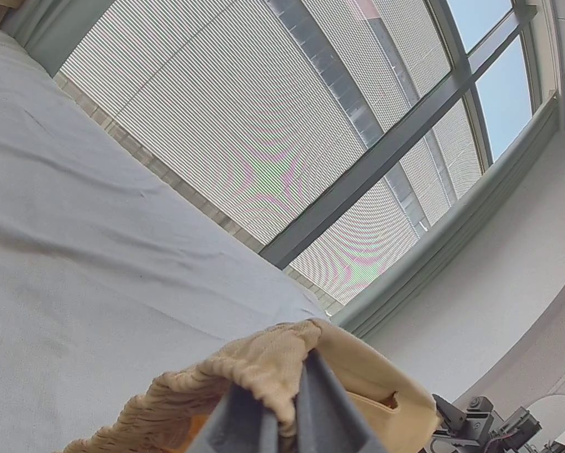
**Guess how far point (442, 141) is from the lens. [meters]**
1.65

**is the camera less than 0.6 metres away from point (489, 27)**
no

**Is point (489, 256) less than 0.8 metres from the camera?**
no

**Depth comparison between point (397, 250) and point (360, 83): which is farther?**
point (397, 250)

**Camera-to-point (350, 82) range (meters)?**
1.31

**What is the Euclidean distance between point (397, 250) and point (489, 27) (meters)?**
1.74

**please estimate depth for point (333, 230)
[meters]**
1.62

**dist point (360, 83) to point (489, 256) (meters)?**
1.63

